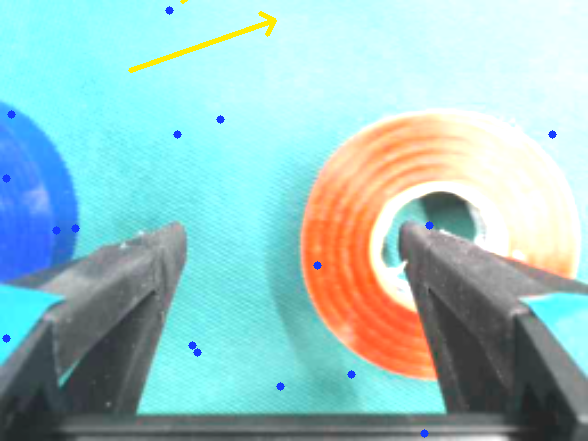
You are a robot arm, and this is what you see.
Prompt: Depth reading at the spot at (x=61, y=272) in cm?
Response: 11.9 centimetres

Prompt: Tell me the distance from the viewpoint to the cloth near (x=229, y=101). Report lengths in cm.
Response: 17.8 centimetres

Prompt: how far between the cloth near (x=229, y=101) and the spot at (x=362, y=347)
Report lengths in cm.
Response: 8.3 centimetres

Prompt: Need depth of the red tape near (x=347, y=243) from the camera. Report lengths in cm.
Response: 16.6 centimetres

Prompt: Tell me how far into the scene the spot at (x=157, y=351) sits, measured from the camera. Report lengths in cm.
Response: 19.0 centimetres

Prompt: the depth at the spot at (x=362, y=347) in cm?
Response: 16.8 centimetres

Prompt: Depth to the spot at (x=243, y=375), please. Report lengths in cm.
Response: 19.0 centimetres

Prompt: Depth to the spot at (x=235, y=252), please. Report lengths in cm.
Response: 18.5 centimetres

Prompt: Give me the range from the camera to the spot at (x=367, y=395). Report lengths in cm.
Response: 19.1 centimetres

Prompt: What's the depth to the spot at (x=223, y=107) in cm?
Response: 17.9 centimetres

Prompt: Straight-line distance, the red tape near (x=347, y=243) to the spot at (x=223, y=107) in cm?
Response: 5.7 centimetres

